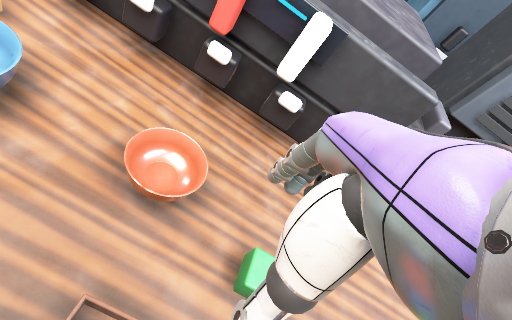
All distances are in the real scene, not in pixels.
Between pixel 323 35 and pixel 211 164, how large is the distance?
0.239m

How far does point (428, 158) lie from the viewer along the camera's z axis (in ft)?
0.217

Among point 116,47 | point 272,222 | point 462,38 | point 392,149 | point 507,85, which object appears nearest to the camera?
point 392,149

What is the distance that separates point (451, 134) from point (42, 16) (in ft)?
4.001

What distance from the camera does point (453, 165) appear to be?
0.199 ft

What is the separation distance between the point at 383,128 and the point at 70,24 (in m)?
0.521

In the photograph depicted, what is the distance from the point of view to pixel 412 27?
548 mm

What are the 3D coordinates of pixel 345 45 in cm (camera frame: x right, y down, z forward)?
(13.0, -16.6, 39.9)

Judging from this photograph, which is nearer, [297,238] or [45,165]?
[297,238]

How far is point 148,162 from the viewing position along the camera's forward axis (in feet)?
1.180

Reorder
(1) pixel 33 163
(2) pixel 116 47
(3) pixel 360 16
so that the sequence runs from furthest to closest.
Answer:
(3) pixel 360 16 > (2) pixel 116 47 > (1) pixel 33 163

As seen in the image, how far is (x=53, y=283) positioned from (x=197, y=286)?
0.137m

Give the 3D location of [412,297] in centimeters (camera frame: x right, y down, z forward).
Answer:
(3.5, 3.1, 6.2)

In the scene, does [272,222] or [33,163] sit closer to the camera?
[33,163]

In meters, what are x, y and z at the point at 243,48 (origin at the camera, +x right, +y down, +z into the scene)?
(-0.021, -0.187, 0.460)

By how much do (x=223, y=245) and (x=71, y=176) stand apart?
0.196 metres

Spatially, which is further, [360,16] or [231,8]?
[360,16]

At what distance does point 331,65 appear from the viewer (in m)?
0.424

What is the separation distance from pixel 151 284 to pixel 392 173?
0.294 metres

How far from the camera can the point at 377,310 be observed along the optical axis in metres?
0.420

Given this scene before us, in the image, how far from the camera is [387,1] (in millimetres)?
576

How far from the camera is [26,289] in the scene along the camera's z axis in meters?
0.242

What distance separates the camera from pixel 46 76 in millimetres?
365
